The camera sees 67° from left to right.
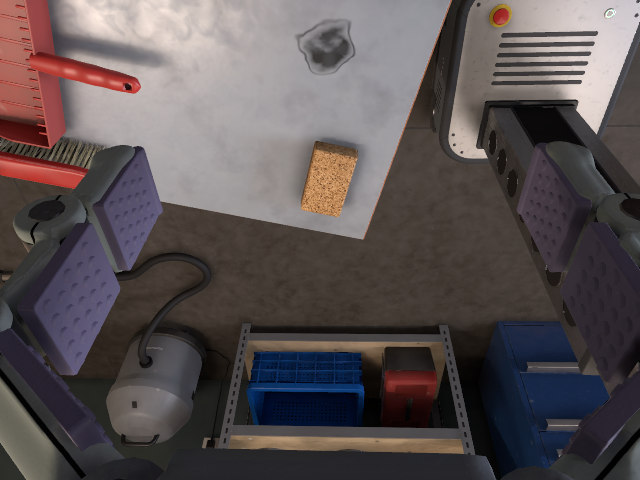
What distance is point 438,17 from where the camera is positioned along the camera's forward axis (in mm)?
579

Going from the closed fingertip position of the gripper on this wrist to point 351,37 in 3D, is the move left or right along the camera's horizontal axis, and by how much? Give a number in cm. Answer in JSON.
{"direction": "right", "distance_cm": 3.4}

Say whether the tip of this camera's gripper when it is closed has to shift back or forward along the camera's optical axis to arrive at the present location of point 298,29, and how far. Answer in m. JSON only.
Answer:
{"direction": "forward", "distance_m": 0.454}

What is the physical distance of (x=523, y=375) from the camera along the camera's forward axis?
1.865 m

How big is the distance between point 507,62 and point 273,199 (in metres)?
0.702

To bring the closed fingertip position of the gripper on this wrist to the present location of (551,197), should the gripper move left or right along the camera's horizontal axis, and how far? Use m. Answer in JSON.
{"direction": "right", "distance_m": 0.053}

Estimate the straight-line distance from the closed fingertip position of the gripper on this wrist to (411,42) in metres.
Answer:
0.525

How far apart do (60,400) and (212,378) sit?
2508 millimetres

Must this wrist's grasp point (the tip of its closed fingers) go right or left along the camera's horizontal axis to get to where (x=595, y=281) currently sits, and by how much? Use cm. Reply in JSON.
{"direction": "right", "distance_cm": 5.2}

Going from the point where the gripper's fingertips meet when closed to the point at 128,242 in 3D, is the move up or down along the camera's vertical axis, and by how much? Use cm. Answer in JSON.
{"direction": "down", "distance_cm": 1.9}

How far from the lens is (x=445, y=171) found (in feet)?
5.224

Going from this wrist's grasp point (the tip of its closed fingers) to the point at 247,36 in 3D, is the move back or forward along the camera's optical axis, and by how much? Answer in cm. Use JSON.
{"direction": "forward", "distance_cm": 46.2}

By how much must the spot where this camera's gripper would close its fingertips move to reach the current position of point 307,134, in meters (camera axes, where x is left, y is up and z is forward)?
(0.023, 0.133, 0.548)

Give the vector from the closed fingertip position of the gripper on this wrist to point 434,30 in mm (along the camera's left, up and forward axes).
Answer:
(-136, 239, 450)

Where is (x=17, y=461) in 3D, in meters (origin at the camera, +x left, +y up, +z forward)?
(0.047, -0.035, 0.075)

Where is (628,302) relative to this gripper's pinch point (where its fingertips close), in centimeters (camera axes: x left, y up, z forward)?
(-5.3, -3.0, -4.9)

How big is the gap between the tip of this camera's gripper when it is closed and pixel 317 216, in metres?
0.645

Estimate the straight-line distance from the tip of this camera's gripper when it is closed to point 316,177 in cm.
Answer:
56.6

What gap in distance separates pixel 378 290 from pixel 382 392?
473mm

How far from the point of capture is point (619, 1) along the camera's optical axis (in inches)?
40.01
